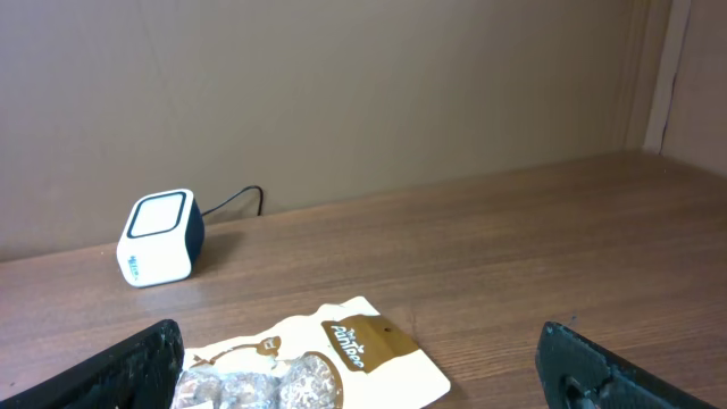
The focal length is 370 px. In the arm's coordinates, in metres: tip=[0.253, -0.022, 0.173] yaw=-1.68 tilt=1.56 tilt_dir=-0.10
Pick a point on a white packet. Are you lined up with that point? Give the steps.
White packet: at (334, 359)
Where the gripper would land, going straight down: below the picture
Offset right in the picture ≈ -0.047 m
Offset up in the picture ≈ 0.140 m
Picture right, in the arm's axes = (cos(yaw), sin(yaw)) = (cos(-1.68), sin(-1.68)) = (-0.109, -0.994)
Picture up, in the arm's axes = (-sin(yaw), cos(yaw)) = (0.994, -0.109)
Move = offset right × picture right + offset up × picture up = -0.047 × (-0.109, -0.994) + 0.140 × (0.994, -0.109) = (0.144, 0.031) m
Goal = tip + move = (0.253, -0.022) + (0.144, 0.031) = (0.397, 0.009) m
Length of the move = √(0.144² + 0.031²) = 0.147 m
Lined up (within 0.02 m)? 0.147 ≥ 0.02, so no
